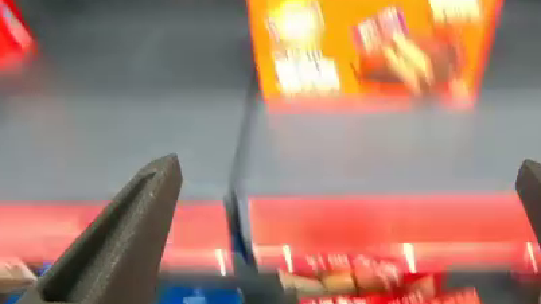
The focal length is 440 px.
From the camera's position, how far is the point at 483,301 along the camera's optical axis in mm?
595

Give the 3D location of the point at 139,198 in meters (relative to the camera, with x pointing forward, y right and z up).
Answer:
(0.106, -0.030, -0.011)

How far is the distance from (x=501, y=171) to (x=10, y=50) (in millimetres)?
448

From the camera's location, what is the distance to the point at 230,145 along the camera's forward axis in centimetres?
33.2

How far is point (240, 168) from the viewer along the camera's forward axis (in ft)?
1.023

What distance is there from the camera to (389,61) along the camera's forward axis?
0.324 metres

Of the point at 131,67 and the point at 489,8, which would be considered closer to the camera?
the point at 489,8

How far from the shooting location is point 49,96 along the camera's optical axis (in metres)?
0.406

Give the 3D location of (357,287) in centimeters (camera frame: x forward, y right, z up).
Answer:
(61.9, 12.6, -19.5)

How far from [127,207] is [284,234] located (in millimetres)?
198

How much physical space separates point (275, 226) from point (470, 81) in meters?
0.186

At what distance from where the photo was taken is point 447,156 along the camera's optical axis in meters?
0.297

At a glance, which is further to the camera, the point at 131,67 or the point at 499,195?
the point at 131,67

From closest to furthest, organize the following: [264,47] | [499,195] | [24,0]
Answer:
[499,195] < [264,47] < [24,0]

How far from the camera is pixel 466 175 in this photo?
283mm

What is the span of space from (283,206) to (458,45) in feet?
0.559

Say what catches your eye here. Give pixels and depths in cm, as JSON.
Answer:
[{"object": "orange box", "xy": [372, 23], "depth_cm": 30.6}]

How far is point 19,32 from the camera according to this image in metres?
0.456
